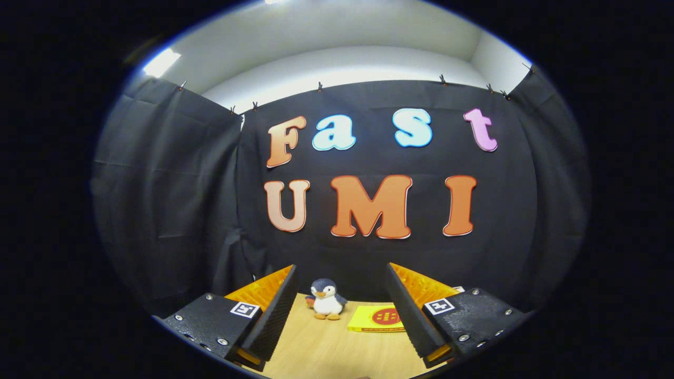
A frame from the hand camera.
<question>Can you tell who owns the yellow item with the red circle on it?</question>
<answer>No, the photo doesn't show that.</answer>
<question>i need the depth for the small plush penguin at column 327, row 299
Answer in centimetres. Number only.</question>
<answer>56.3</answer>
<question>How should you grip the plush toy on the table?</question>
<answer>Gently, around its soft body.</answer>
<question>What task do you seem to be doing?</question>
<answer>Possibly reaching to pick up a tabletop object.</answer>
